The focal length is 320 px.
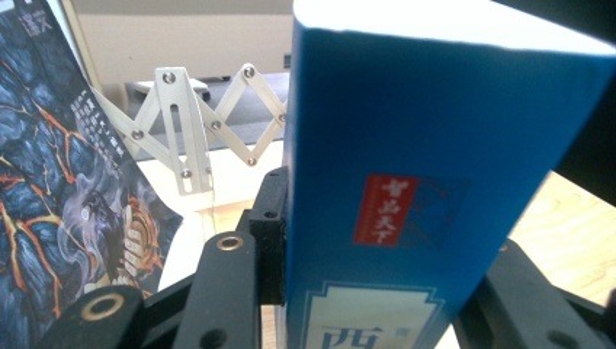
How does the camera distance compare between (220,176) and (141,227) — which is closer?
(141,227)

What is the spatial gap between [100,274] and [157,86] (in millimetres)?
149

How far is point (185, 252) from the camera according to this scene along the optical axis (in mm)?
296

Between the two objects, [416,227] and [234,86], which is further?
[234,86]

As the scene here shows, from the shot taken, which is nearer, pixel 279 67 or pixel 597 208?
pixel 597 208

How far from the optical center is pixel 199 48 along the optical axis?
1321 millimetres

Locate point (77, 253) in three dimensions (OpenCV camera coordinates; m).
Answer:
(-0.131, 0.045, 0.176)

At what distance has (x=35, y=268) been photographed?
14.6cm

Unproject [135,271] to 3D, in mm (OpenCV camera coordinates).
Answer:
(-131, 73, 237)

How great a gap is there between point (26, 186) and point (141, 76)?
4.428 ft

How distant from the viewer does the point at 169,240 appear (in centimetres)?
30.0

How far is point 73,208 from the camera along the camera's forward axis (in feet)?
0.595

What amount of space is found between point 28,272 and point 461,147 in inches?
7.25

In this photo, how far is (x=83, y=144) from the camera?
208 millimetres

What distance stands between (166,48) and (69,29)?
319 millimetres

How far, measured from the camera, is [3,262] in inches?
5.19

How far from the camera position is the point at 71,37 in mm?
1130

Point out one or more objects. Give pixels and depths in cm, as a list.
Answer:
- lava-patterned cover (64, 197): 17.6 cm
- rack (193, 122): 28.1 cm
- blue book (407, 181): 4.8 cm
